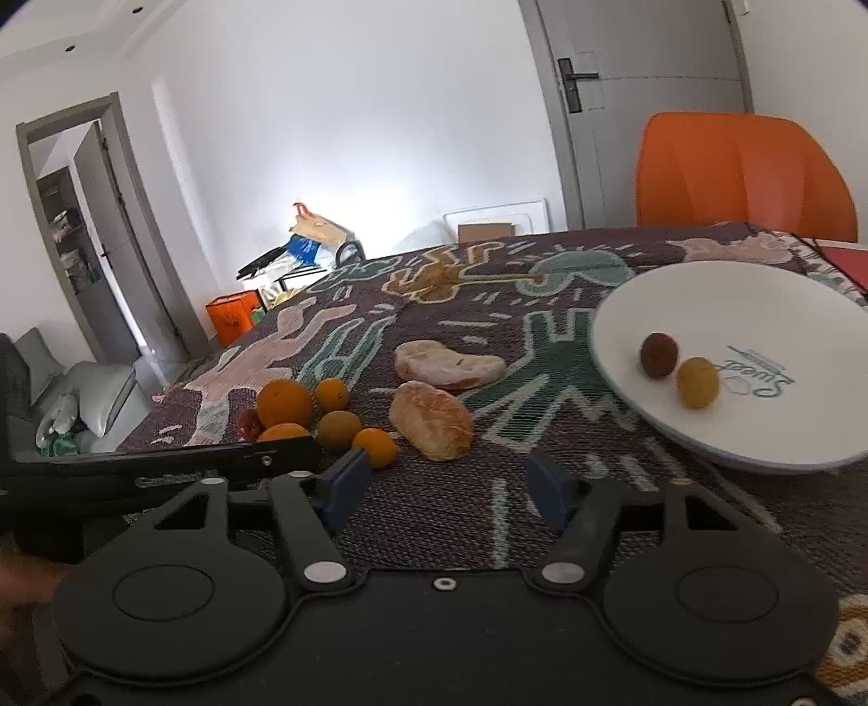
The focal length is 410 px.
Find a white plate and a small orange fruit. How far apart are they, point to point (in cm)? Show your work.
White plate: pixel (785, 341), depth: about 20.0 cm
Small orange fruit: pixel (381, 449), depth: about 21.7 cm
Gap across the image: about 27.0 cm
Depth gap = 21.7 - 20.0 = 1.7 cm
Distance = sqrt(gap across the image^2 + depth gap^2) = sqrt(27.0^2 + 1.7^2) = 27.1 cm
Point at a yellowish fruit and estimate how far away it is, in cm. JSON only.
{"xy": [697, 378], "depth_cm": 18.1}
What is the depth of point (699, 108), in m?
1.125
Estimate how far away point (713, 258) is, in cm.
32.6
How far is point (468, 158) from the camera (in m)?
1.568
